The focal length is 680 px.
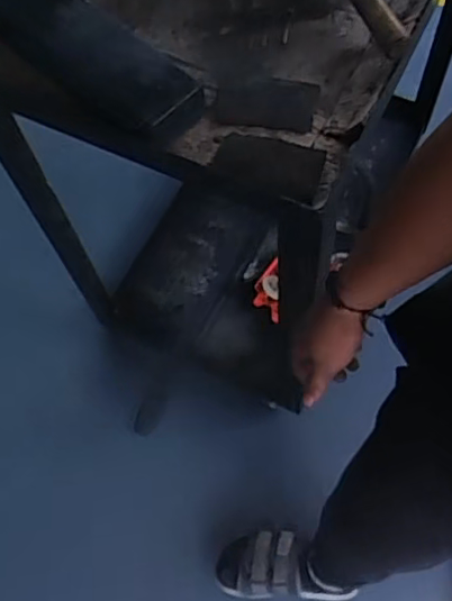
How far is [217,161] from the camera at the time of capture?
0.710 meters

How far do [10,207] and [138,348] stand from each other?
68.3cm

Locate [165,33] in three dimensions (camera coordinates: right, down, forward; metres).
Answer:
(-0.070, -0.314, 0.790)

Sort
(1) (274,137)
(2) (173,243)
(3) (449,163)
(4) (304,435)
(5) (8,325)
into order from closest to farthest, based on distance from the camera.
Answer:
1. (3) (449,163)
2. (1) (274,137)
3. (4) (304,435)
4. (2) (173,243)
5. (5) (8,325)

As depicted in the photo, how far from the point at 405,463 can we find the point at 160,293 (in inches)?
31.33

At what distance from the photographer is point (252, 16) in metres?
0.804

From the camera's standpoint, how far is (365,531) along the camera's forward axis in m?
0.902

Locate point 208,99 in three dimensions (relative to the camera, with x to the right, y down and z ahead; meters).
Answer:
(-0.019, -0.223, 0.748)

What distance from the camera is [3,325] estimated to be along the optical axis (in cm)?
181.3

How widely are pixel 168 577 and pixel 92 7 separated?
1077mm

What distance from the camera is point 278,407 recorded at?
1367mm

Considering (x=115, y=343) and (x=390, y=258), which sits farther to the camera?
(x=115, y=343)

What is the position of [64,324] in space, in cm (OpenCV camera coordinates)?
(-38.1, 5.3, 167.7)

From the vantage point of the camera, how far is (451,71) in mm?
1559

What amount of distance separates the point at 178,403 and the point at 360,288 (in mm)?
786

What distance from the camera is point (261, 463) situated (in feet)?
4.475

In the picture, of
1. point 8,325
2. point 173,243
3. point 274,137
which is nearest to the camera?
point 274,137

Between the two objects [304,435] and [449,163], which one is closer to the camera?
[449,163]

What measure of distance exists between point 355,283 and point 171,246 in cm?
92.4

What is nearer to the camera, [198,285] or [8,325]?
[198,285]

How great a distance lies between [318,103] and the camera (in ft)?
2.444

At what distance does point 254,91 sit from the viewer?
2.476 feet

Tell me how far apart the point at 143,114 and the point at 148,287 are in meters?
0.793
